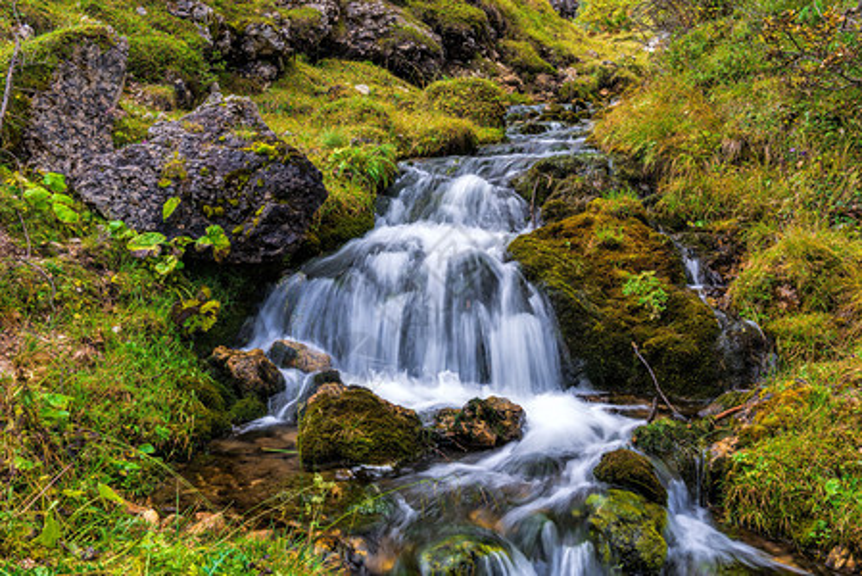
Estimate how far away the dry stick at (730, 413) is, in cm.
387.5
